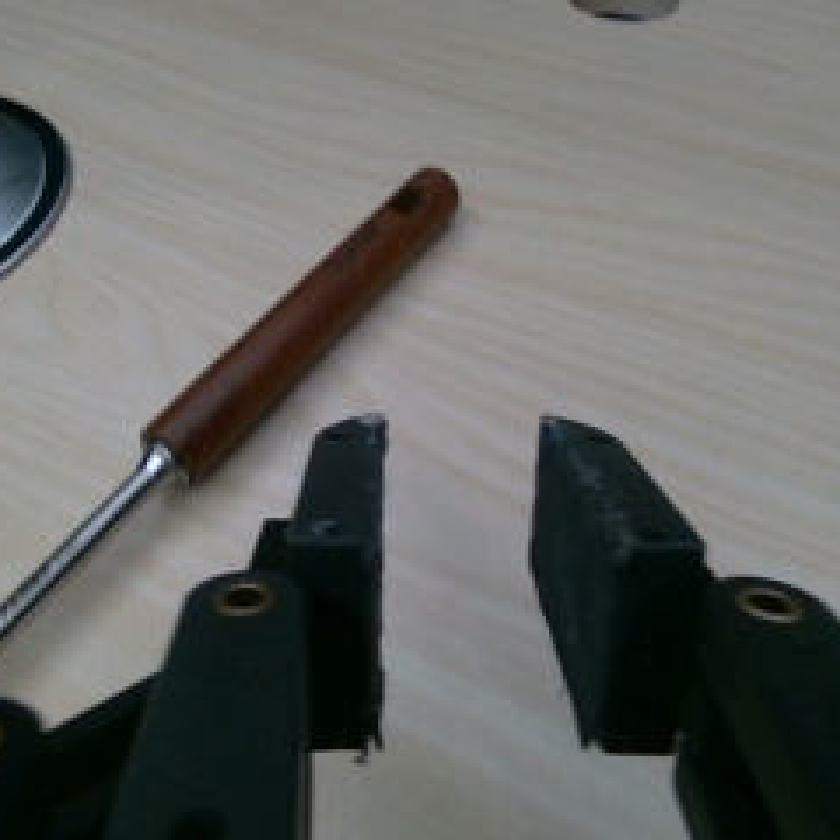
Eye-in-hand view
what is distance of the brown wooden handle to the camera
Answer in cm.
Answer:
18.7 centimeters
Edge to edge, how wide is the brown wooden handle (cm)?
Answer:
1.5 centimeters
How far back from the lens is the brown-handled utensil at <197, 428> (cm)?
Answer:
17.6 centimeters
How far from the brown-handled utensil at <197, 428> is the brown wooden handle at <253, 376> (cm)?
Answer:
2.0 centimeters
